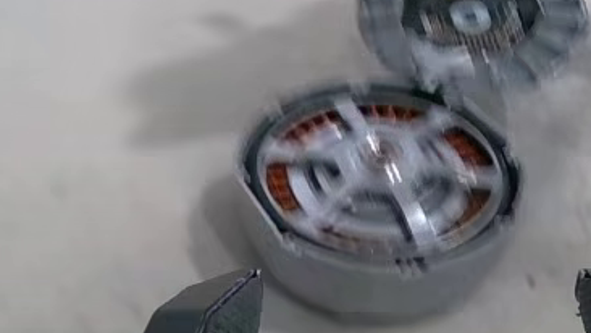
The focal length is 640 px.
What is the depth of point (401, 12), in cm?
24.8
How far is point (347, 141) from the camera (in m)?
0.207
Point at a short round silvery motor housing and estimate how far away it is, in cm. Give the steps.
Location: (380, 186)
Endpoints: (244, 202), (515, 202)
Size in pixels = 515 - 244 = 271 px
Physical size ≈ 8.2 cm
Depth = focal length × physical size / size in pixels = 640 × 8.2 / 271 = 19.4 cm
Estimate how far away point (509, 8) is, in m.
0.252
